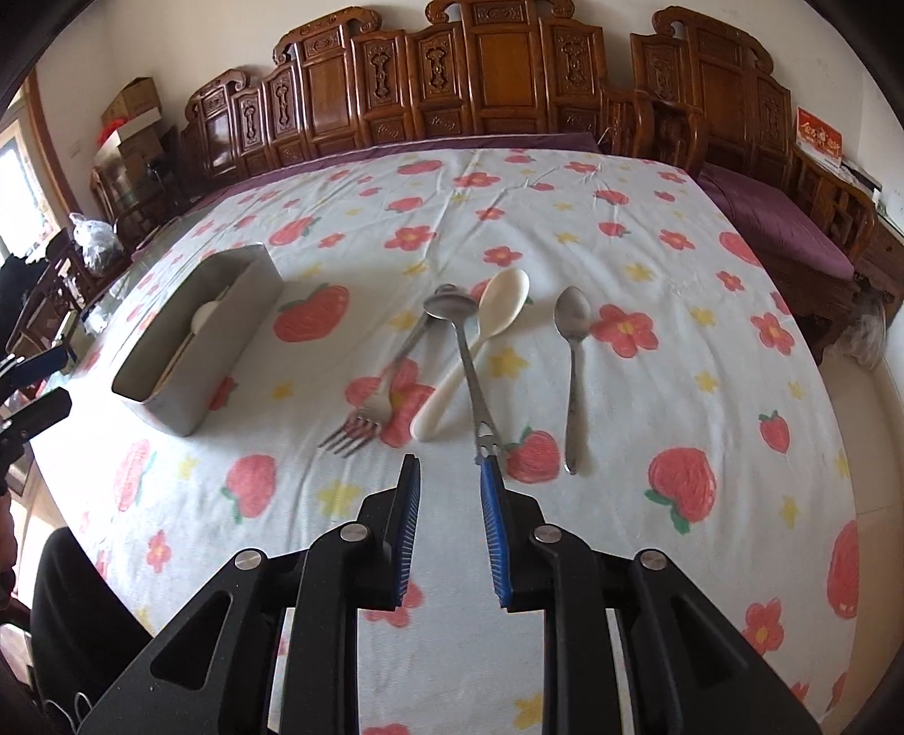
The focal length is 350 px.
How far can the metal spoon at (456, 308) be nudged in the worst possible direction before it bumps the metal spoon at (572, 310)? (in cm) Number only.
3.8
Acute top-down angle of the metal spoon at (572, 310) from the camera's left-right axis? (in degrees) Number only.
79
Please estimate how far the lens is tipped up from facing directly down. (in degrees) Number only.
40
